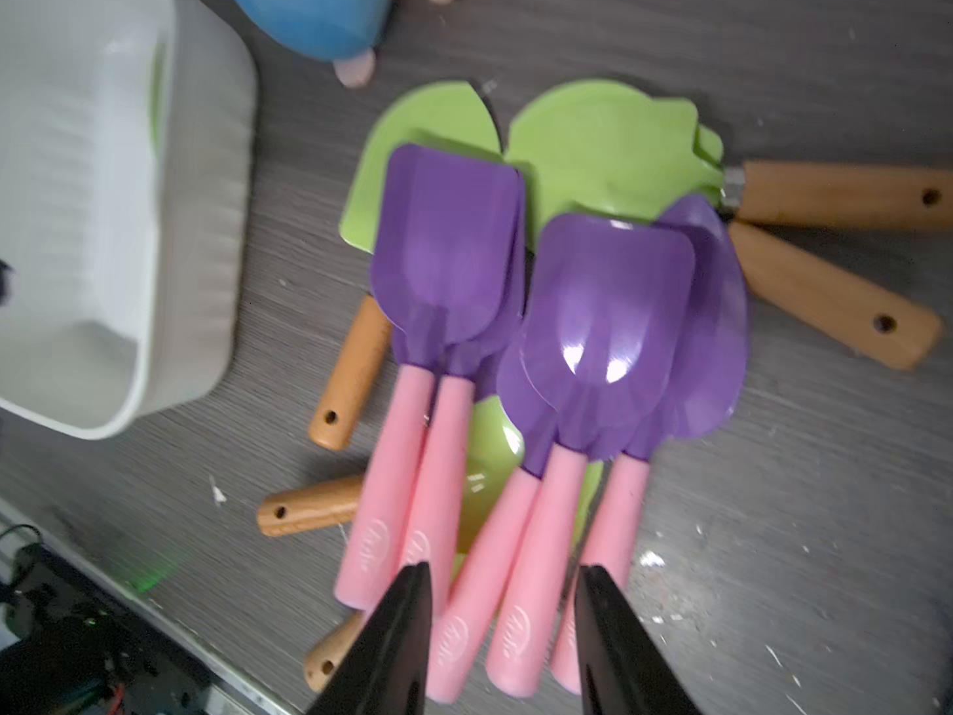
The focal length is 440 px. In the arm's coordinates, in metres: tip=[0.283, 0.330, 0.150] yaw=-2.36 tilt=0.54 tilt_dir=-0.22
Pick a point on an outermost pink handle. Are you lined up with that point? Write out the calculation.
Outermost pink handle: at (370, 562)
Where the gripper would land: (593, 447)
Offset right in the picture ≈ -0.090 m
Offset up in the picture ≈ -0.044 m
Picture right, in the arm's axes = (cos(yaw), sin(yaw)) = (cos(-2.36), sin(-2.36)) = (-0.710, -0.704)
Picture up, in the arm's axes = (-sin(yaw), cos(yaw)) = (0.704, -0.710)
Move = offset right · picture right + offset up · picture up = -0.090 · (-0.710, -0.704) + (-0.044) · (0.704, -0.710) = (0.033, 0.095) m
Goal = tip + move = (0.283, 0.330) + (0.033, 0.095) = (0.316, 0.425) m
Distance to move = √(0.033² + 0.095²) = 0.101 m
Lined up (within 0.02 m)? 0.101 ≥ 0.02, so no
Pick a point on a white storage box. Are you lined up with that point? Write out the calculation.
White storage box: at (103, 130)
Where the gripper would land: (593, 447)
Offset right in the picture ≈ -0.344 m
Offset up in the picture ≈ 0.181 m
Picture right, in the arm's axes = (cos(yaw), sin(yaw)) = (cos(-2.36), sin(-2.36)) = (-0.710, -0.704)
Picture up, in the arm's axes = (-sin(yaw), cos(yaw)) = (0.704, -0.710)
Move = offset right · picture right + offset up · picture up = -0.344 · (-0.710, -0.704) + 0.181 · (0.704, -0.710) = (0.372, 0.114) m
Goal = tip + move = (0.283, 0.330) + (0.372, 0.114) = (0.655, 0.444) m
Distance to move = √(0.372² + 0.114²) = 0.389 m
Lined up (within 0.02 m)? 0.389 ≥ 0.02, so no
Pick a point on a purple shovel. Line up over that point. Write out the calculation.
Purple shovel: at (710, 357)
Where the gripper would land: (593, 447)
Offset right in the picture ≈ 0.049 m
Offset up in the picture ≈ 0.041 m
Picture right, in the arm's axes = (cos(yaw), sin(yaw)) = (cos(-2.36), sin(-2.36)) = (-0.710, -0.704)
Picture up, in the arm's axes = (-sin(yaw), cos(yaw)) = (0.704, -0.710)
Move = offset right · picture right + offset up · picture up = 0.049 · (-0.710, -0.704) + 0.041 · (0.704, -0.710) = (-0.006, -0.064) m
Goal = tip + move = (0.283, 0.330) + (-0.006, -0.064) = (0.277, 0.266) m
Distance to move = √((-0.006)² + (-0.064)²) = 0.064 m
Lined up before moving (within 0.02 m)? 0.064 ≥ 0.02, so no
